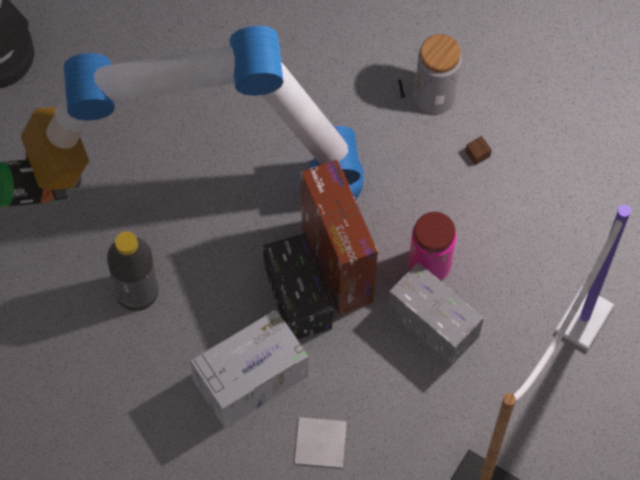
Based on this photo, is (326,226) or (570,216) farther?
(570,216)

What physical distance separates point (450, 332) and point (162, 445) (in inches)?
17.18

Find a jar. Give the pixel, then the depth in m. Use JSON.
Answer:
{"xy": [437, 74], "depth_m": 2.877}

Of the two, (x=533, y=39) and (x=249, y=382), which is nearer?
(x=249, y=382)

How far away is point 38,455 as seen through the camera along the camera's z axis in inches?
109.70

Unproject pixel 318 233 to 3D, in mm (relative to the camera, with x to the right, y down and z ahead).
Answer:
(-2, -9, 2787)

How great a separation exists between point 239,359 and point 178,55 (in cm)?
44.4

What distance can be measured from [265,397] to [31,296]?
379 mm

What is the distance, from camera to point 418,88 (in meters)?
2.949

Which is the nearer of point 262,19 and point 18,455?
point 18,455

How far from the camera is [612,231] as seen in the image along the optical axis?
2.537m

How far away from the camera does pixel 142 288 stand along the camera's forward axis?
2798 millimetres

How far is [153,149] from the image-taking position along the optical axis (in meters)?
2.972

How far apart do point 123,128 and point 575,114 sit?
0.684 m

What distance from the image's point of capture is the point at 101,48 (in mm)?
3037

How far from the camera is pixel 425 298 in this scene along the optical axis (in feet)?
9.172

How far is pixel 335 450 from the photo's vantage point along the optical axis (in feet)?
9.150

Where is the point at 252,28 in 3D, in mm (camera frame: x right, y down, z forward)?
(-87, -272, 2548)
